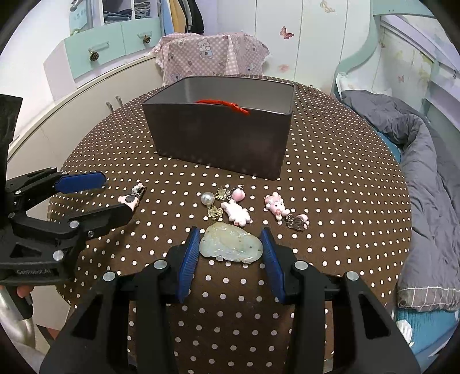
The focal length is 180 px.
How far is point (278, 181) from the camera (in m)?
0.160
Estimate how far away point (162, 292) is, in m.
0.061
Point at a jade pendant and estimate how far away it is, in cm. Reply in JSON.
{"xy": [231, 244], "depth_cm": 11.1}
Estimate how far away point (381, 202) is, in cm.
13.8
